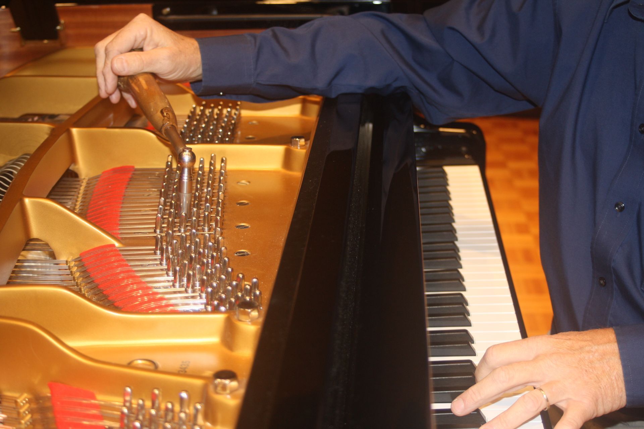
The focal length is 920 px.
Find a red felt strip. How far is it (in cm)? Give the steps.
Location: (121, 282)
Edges: (83, 252), (176, 310)
Apparent span = √((176 - 83)² + (310 - 252)²) = 110 px
True span ≈ 14.8 cm
Depth = focal length · true span / apparent span = 920 · 14.8 / 110 = 123.8 cm
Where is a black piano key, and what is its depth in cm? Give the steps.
Location: (450, 343)
Edges: (427, 340), (471, 344)
Apparent span = √((471 - 427)² + (344 - 340)²) = 44 px
True span ≈ 6.3 cm
Depth = focal length · true span / apparent span = 920 · 6.3 / 44 = 131.7 cm
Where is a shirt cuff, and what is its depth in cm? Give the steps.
Location: (225, 65)
Edges: (207, 96), (243, 34)
Apparent span = √((243 - 207)² + (96 - 34)²) = 72 px
True span ≈ 11.7 cm
Depth = focal length · true span / apparent span = 920 · 11.7 / 72 = 149.5 cm
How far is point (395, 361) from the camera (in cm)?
102.1
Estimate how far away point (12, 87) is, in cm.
171.4
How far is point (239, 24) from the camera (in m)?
2.157
